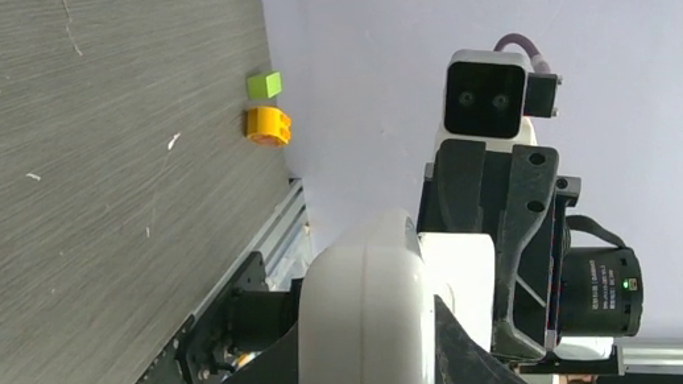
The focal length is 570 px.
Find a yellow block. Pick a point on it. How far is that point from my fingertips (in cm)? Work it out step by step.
Where the fingertips would meet: at (374, 296), depth ≈ 14.9 cm
Yellow block: at (268, 122), depth ≈ 65.1 cm
Forward = object depth - fingertip depth = 65.1 - 14.9 = 50.2 cm
Right of the fingertips ≈ -13.2 cm
Down from the fingertips ≈ -13.7 cm
Distance = √(forward² + right² + down²) = √(50.2² + (-13.2)² + (-13.7)²) = 53.7 cm
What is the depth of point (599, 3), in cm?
69.9
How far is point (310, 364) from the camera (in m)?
0.064
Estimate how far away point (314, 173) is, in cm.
83.0
